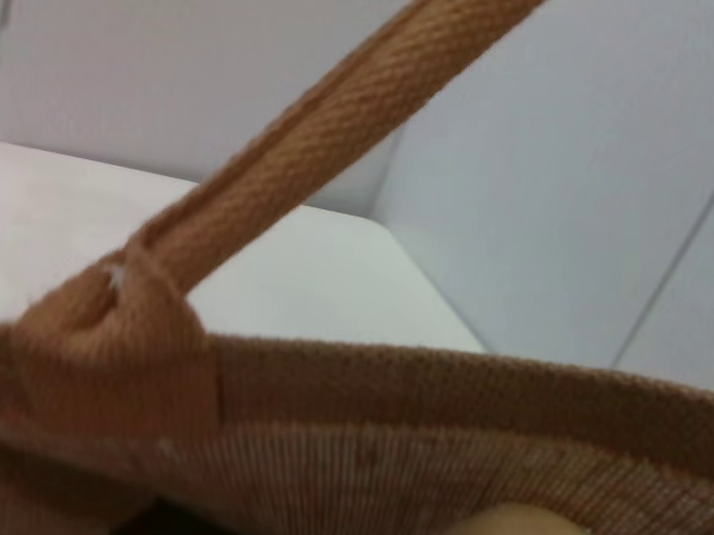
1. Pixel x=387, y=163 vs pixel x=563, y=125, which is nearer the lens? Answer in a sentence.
Pixel x=563, y=125 is closest.
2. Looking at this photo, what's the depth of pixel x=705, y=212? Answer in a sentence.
Pixel x=705, y=212 sits about 0.45 meters away.
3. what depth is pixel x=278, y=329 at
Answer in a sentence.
The camera is 0.50 meters from pixel x=278, y=329.
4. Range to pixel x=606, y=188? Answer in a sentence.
I'd estimate 0.52 meters.
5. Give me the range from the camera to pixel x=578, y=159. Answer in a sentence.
Pixel x=578, y=159 sits about 0.55 meters away.
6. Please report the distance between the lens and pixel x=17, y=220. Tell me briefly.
0.51 meters.
